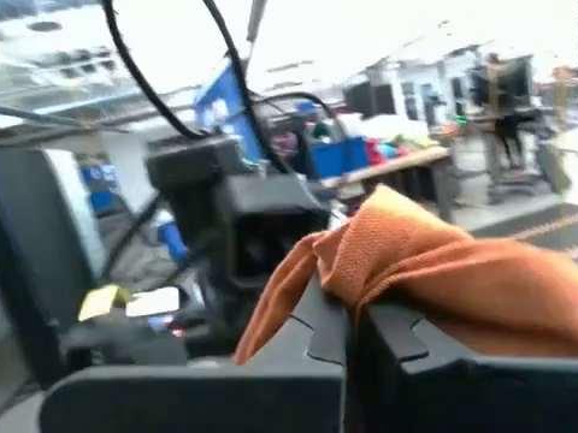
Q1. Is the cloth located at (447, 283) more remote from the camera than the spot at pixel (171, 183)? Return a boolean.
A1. false

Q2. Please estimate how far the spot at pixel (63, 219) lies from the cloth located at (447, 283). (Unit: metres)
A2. Around 4.44 metres, point to point.

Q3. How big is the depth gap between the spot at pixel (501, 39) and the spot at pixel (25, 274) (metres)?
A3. The gap is 4.09 metres.

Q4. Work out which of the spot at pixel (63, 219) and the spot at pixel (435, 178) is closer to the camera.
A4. The spot at pixel (435, 178), by the look of it.

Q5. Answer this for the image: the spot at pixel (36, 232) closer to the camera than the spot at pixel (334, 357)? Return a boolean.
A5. false

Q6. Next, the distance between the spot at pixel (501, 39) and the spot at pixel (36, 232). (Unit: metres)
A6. About 5.41 metres, straight-line.

